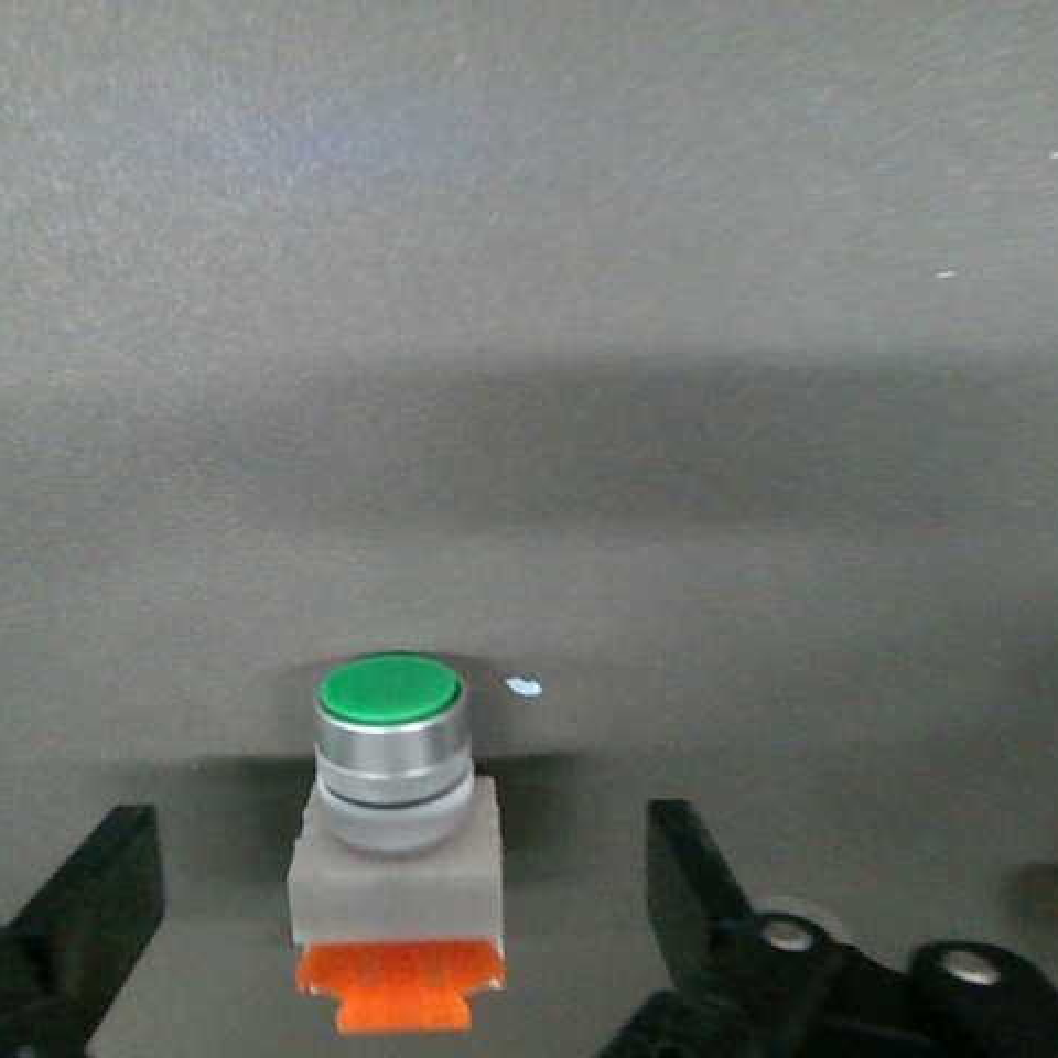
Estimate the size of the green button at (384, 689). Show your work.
Actual size ≈ 2.5 cm
Opposite edges: (320, 689), (459, 689)
Size in pixels = 459 - 320 = 139 px
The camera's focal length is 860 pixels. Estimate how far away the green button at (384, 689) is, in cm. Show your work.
Distance from the camera = focal length × actual size / size in pixels = 860 × 2.5 / 139 = 15.5 cm
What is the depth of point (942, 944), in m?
0.103
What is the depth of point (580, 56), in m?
0.138
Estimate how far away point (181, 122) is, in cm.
14.0
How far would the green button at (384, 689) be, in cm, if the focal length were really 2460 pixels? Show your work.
Distance from the camera = focal length × actual size / size in pixels = 2460 × 2.5 / 139 = 44.2 cm
